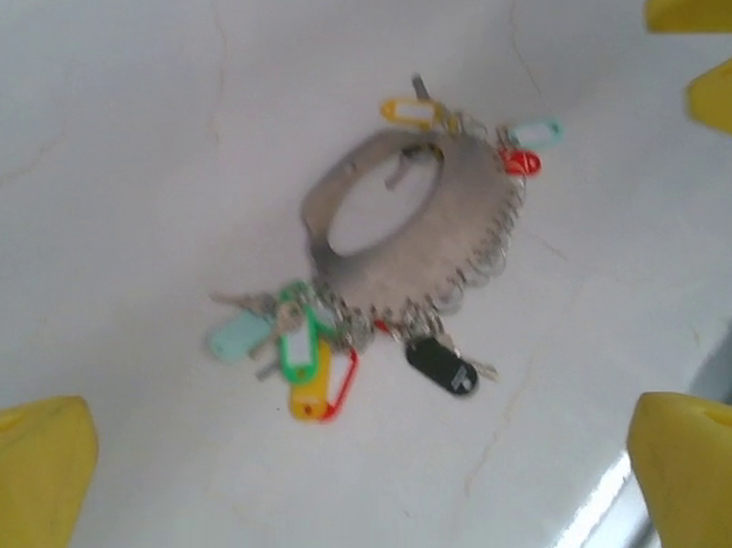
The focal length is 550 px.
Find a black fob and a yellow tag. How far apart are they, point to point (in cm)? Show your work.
Black fob: pixel (440, 363), depth ≈ 33.6 cm
Yellow tag: pixel (407, 110), depth ≈ 43.2 cm
Offset in the image plane ≈ 17.6 cm
Depth offset = 43.2 − 33.6 = 9.6 cm
Straight-line distance = √(offset in the image plane² + depth offset²) = √(17.6² + 9.6²) = 20.0 cm
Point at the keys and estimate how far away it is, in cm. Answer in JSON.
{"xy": [303, 352], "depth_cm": 32.8}
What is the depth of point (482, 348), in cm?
34.7
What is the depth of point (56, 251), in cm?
34.8
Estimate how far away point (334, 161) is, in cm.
40.3
